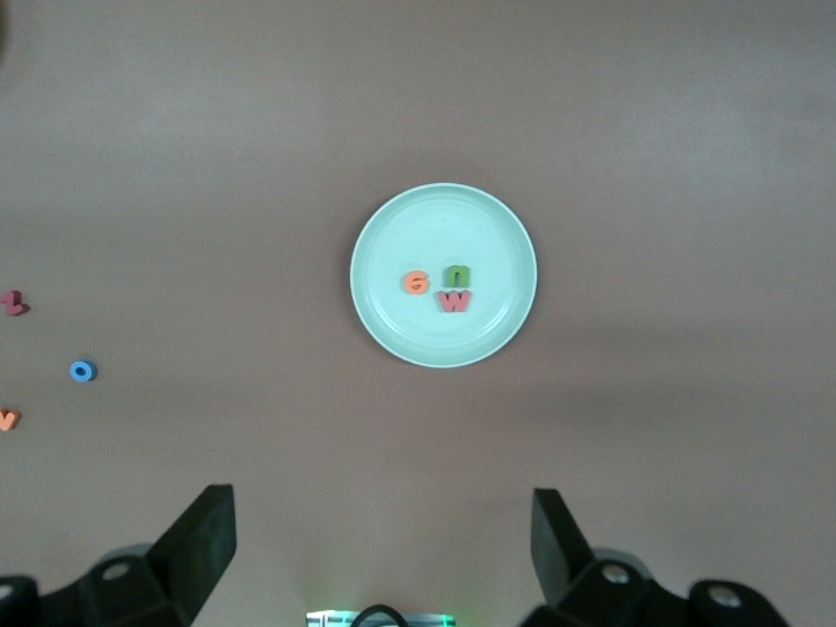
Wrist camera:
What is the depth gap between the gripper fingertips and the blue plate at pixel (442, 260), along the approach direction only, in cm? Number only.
40.2
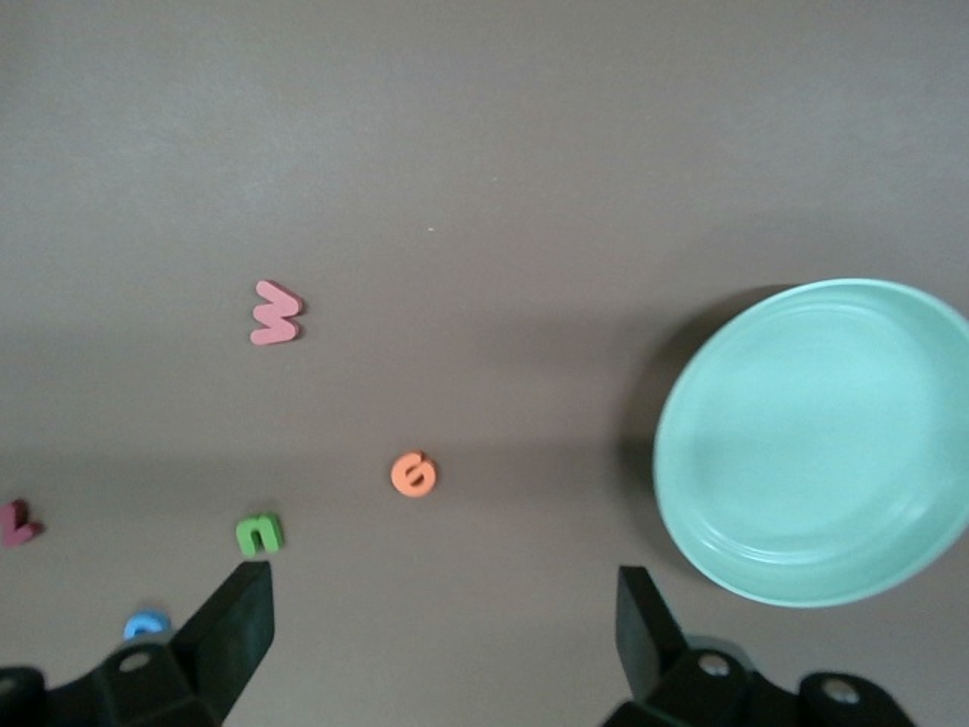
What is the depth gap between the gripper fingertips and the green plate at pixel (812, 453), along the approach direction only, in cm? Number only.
18.7
